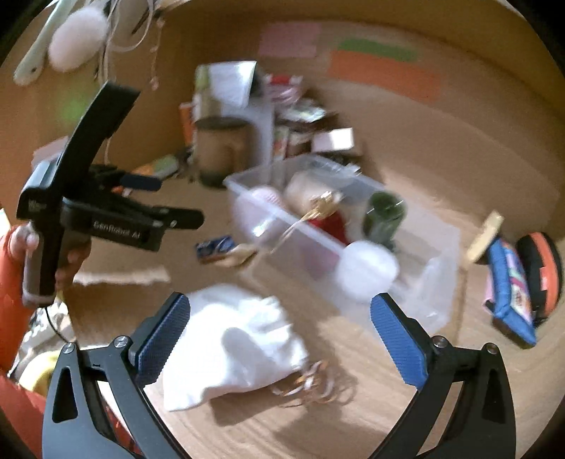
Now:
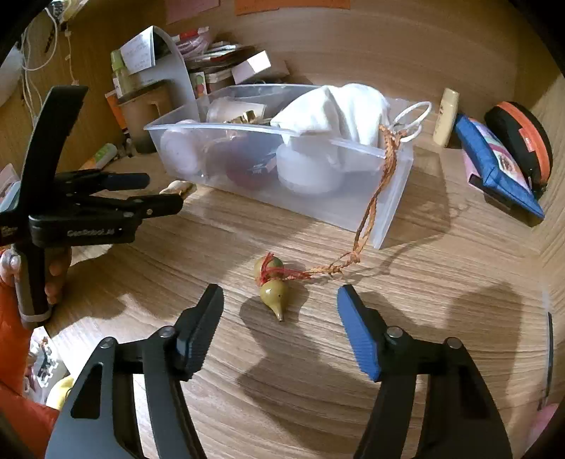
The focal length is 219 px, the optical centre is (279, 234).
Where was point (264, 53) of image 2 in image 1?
[348, 132]
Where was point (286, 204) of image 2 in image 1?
[337, 305]
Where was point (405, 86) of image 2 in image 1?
[459, 198]
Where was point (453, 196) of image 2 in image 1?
[467, 315]
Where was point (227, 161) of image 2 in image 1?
[301, 254]
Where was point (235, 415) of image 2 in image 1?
[261, 458]
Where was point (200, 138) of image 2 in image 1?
[284, 225]
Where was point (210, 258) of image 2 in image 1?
hidden
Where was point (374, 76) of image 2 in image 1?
[436, 181]
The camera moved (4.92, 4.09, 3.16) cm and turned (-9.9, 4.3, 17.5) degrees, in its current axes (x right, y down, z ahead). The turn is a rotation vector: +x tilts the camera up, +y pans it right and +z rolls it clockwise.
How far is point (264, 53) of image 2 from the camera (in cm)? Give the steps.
In image 1: (348, 132)
Lens distortion: too large to triangulate
Estimated depth ~ 24.9 cm
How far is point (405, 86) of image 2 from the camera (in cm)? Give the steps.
In image 1: (459, 198)
Lens distortion: too large to triangulate
Estimated depth ~ 25.5 cm
